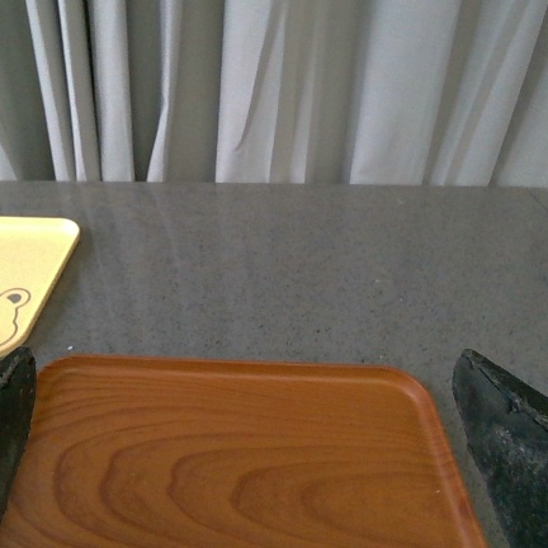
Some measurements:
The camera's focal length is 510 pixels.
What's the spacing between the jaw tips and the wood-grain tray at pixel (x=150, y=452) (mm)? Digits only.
279

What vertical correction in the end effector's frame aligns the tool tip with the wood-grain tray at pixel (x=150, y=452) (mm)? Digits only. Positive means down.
227

